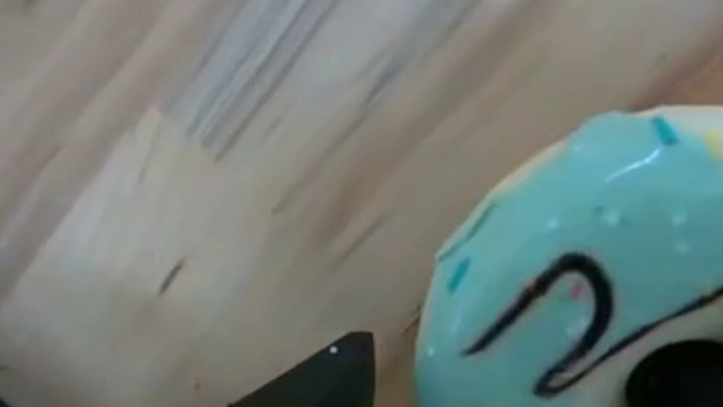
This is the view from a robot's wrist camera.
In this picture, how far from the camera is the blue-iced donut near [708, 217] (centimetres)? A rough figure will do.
7 centimeters
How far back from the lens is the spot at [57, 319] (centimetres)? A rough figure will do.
14 centimeters
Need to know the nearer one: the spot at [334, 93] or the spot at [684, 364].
The spot at [684, 364]
